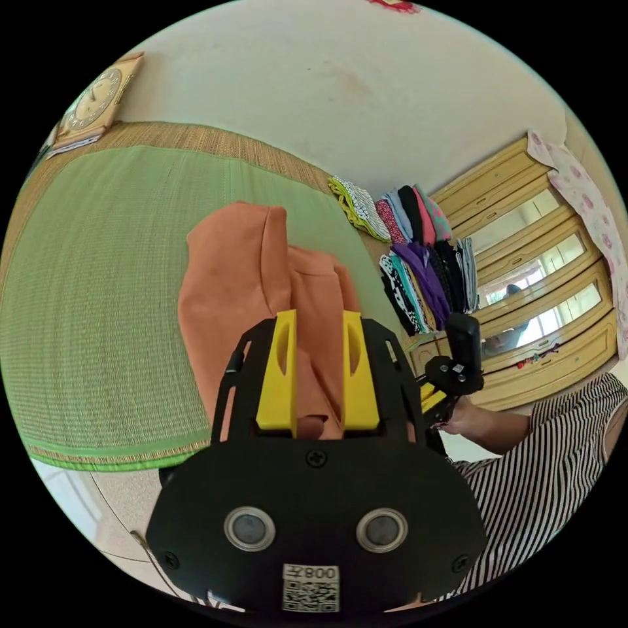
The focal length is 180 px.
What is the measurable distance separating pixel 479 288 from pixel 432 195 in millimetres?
943

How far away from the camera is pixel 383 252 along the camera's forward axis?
0.939 meters

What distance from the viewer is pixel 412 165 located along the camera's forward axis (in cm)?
95.0

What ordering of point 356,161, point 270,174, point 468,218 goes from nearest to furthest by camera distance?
1. point 270,174
2. point 356,161
3. point 468,218

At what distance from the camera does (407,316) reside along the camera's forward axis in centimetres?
74.0

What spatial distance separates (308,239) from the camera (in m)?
0.558

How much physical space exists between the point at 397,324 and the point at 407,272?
0.242m

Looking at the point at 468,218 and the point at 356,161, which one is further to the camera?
the point at 468,218

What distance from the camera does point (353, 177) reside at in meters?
1.007

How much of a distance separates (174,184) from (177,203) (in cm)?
8.6

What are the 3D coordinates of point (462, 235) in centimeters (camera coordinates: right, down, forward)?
(121.8, -70.4, 115.2)

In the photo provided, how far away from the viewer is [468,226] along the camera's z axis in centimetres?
109.2

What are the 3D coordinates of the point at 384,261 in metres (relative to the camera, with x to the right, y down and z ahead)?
(0.320, -0.271, 0.808)

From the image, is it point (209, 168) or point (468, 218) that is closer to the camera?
point (209, 168)

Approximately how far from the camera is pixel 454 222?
117.8 cm

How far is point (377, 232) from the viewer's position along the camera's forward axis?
888 mm

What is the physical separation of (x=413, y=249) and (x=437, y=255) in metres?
0.281

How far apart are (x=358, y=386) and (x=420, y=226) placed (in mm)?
1312

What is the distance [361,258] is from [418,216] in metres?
0.687

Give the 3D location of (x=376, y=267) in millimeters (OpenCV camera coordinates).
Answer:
(276, -237, 798)

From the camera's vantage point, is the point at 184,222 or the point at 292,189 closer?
the point at 184,222

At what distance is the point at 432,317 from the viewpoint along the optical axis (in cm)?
68.1

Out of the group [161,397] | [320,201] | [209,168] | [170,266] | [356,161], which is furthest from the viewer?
[356,161]
